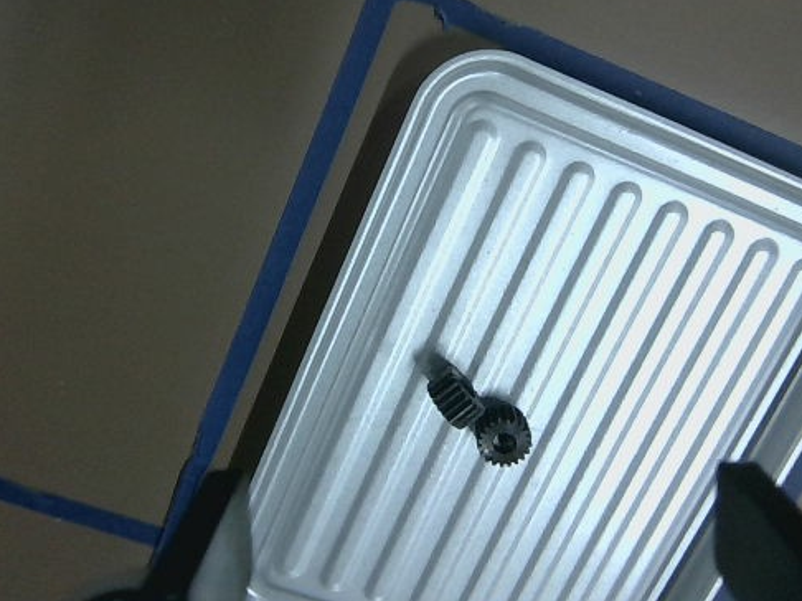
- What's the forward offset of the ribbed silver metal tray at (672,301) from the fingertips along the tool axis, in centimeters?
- 14.4cm.
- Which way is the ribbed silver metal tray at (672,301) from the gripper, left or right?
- Right.
